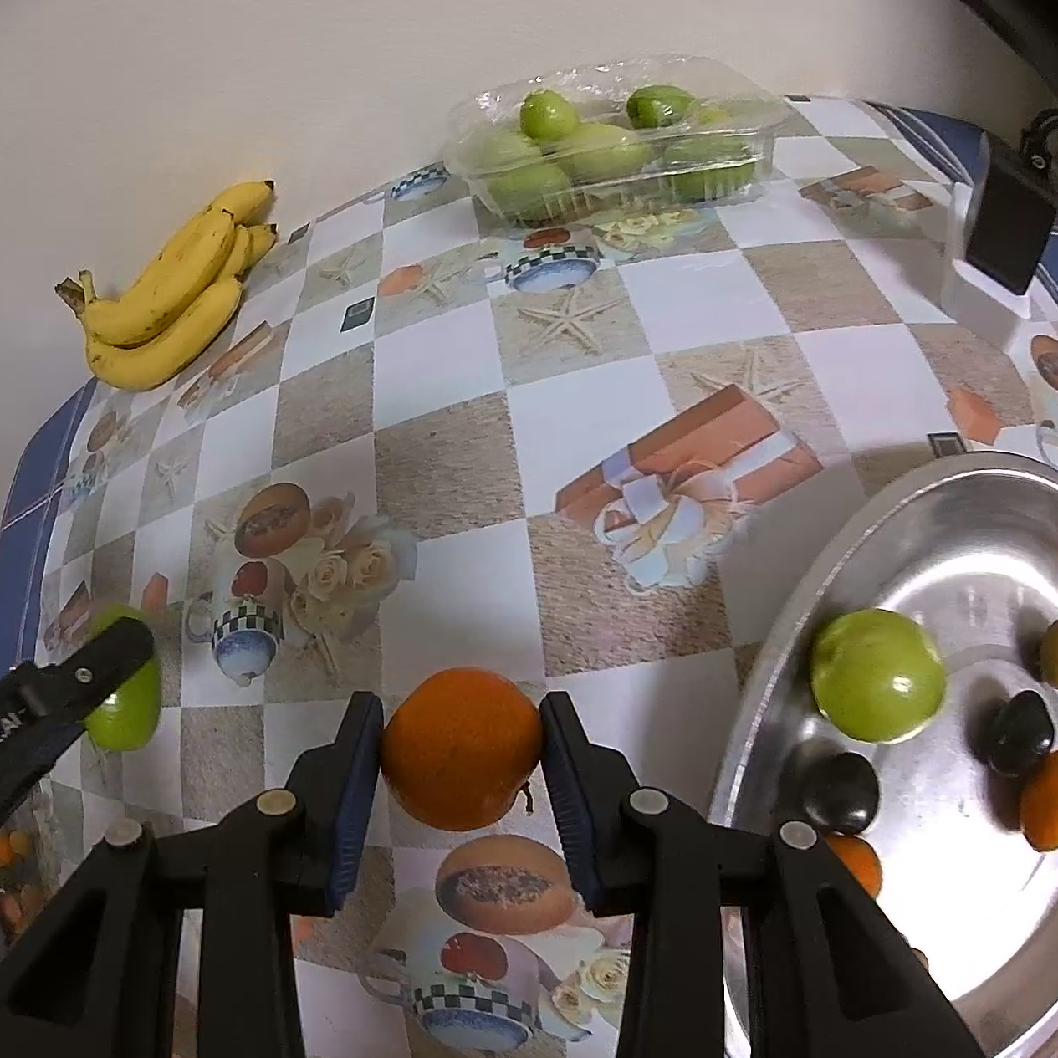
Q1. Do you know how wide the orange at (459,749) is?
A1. Roughly 3.3cm.

